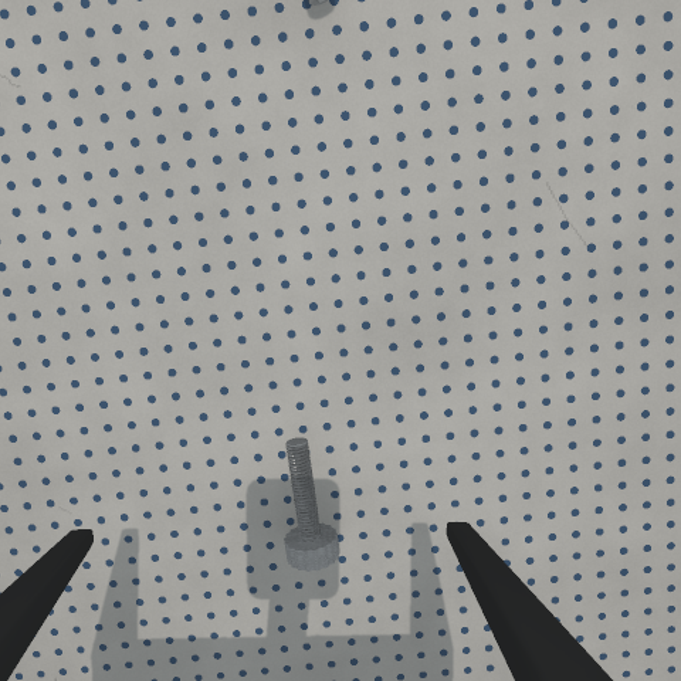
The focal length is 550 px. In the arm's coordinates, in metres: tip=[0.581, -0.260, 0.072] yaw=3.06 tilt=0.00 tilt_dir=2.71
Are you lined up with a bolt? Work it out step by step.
Bolt: pixel (309, 535)
Where the gripper would land: (275, 467)
Error right in the image ~ 0.012 m
Error up in the image ~ -0.020 m
Image right, in the arm's axes = (cos(yaw), sin(yaw)) = (cos(3.06), sin(3.06)) = (-0.997, 0.082)
Image up, in the arm's axes = (-sin(yaw), cos(yaw)) = (-0.082, -0.997)
Move = error right * image right + error up * image up = 0.012 * (-0.997, 0.082) + (-0.020) * (-0.082, -0.997) = (-0.010, 0.021) m
New position = tip + move = (0.581, -0.260) + (-0.010, 0.021) = (0.571, -0.239) m
Length of the move = sqrt((-0.010)**2 + 0.021**2) = 0.023 m
Lined up (within 0.02 m)? 0.023 >= 0.02, so no
